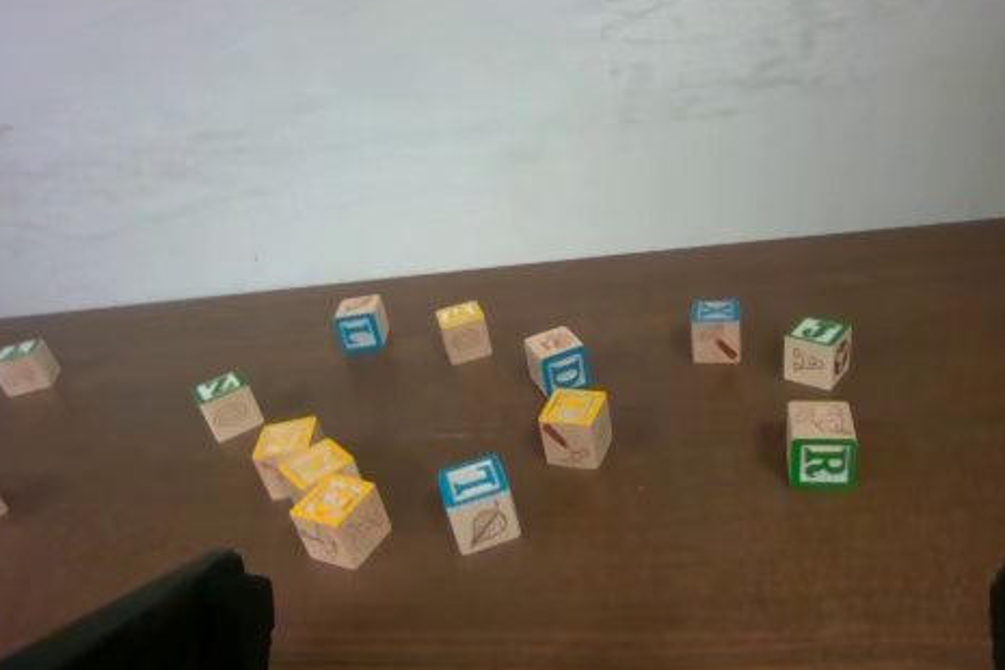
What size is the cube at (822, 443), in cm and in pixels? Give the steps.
True span ≈ 4.1 cm
Edge pixels: (822, 403), (822, 487)
Span in the image = 487 − 403 = 84 px
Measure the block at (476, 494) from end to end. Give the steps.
True span ≈ 4.0 cm
Edge pixels: (467, 464), (492, 544)
Span in the image = √((492 − 467)² + (544 − 464)²) = 84 px
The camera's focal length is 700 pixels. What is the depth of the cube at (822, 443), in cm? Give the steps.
Depth = focal length × true span ÷ span in the image = 700 × 4.1 ÷ 84 = 34.2 cm
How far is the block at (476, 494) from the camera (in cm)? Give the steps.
Depth = focal length × true span ÷ span in the image = 700 × 4.0 ÷ 84 = 33.3 cm
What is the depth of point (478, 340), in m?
0.494
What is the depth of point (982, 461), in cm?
34.7
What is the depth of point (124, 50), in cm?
55.6
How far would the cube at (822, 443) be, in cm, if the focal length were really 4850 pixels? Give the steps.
Depth = focal length × true span ÷ span in the image = 4850 × 4.1 ÷ 84 = 236.7 cm
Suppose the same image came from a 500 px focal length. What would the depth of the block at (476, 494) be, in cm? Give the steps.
Depth = focal length × true span ÷ span in the image = 500 × 4.0 ÷ 84 = 23.8 cm
